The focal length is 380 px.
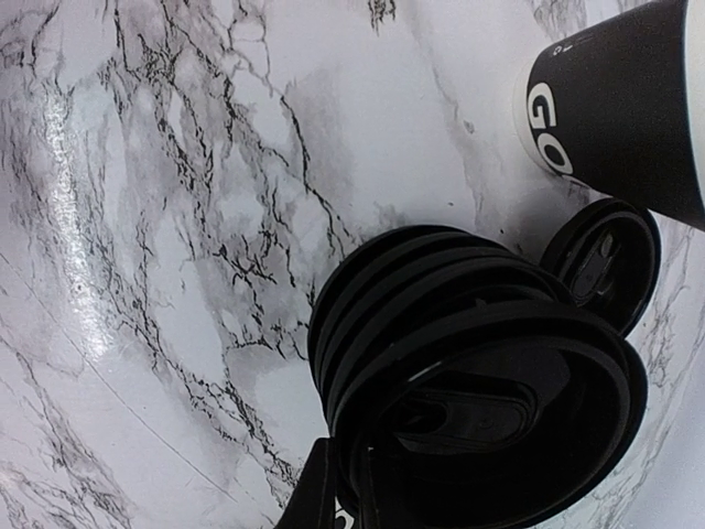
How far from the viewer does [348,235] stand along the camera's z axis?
0.491 ft

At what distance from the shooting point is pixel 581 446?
9.9cm

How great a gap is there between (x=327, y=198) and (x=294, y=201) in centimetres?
1.3

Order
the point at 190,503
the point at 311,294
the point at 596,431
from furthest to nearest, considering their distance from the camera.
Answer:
the point at 190,503
the point at 311,294
the point at 596,431

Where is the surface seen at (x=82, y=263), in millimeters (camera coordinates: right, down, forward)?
(-108, 1, 131)

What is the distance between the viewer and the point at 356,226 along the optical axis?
149 mm

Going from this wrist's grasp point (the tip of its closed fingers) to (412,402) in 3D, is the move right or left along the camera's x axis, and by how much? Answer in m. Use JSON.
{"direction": "right", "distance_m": 0.019}

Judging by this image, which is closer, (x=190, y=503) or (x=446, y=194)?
(x=446, y=194)

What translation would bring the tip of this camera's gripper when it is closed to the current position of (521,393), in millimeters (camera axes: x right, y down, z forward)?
(54, -11, 10)

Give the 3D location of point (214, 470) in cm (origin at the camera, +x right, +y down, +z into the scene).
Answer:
(-6.7, 10.8, 17.0)

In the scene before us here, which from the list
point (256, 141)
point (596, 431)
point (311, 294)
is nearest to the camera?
point (596, 431)

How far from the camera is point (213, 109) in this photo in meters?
0.127

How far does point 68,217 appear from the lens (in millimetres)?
125

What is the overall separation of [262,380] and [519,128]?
15.9 cm

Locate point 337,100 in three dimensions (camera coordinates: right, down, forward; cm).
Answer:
(-0.2, -6.1, 13.5)

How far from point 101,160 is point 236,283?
0.242 feet

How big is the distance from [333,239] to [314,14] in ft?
0.292

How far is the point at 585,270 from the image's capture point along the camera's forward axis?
6.68 inches

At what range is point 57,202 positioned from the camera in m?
0.123

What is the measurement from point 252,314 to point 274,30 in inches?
4.42

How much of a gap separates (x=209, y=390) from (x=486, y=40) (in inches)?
7.75

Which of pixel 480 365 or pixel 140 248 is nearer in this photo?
pixel 480 365

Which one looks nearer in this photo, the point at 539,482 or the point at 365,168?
the point at 539,482

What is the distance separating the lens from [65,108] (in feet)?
0.373

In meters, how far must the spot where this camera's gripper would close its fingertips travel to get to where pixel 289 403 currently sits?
0.078

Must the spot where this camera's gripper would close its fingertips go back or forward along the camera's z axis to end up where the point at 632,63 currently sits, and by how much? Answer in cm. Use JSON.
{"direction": "back", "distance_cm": 1.8}

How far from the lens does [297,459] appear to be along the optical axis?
0.176m
